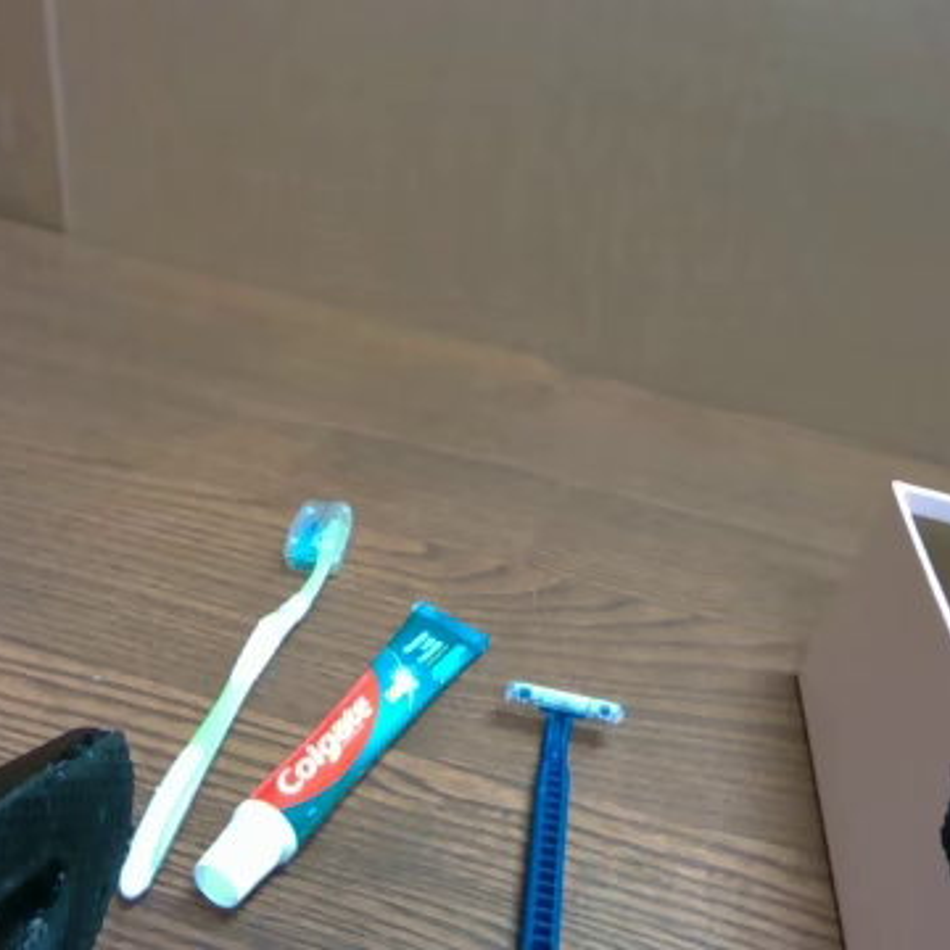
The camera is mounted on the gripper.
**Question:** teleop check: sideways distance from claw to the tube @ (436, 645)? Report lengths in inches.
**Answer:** 1.5 left

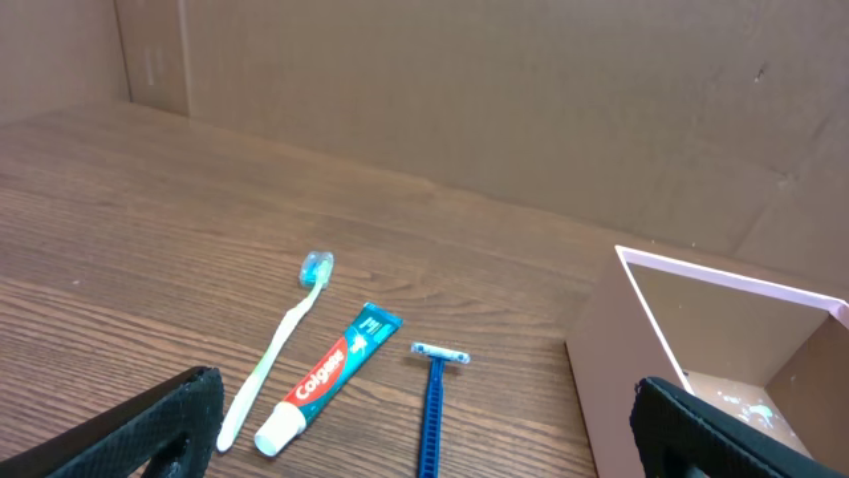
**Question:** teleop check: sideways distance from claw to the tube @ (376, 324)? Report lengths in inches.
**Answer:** 1.5 left

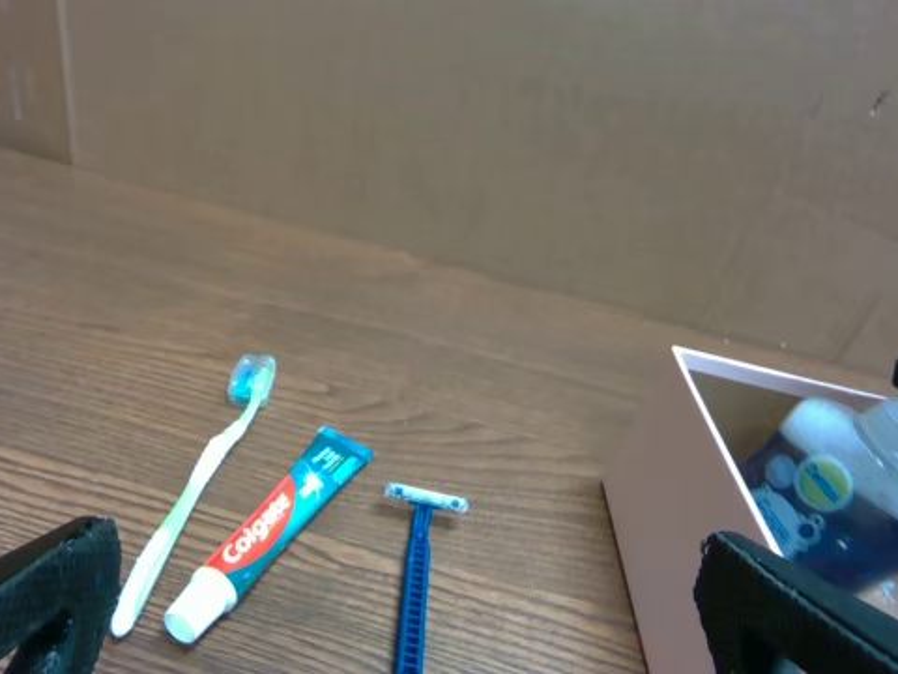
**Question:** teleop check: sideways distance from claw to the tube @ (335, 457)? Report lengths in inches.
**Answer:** 1.5 left

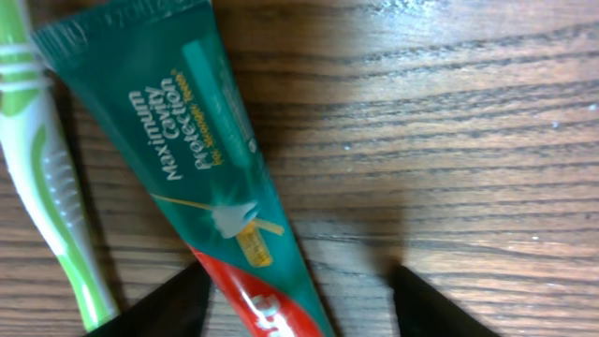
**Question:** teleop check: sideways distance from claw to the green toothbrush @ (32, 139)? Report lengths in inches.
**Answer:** 2.3 left

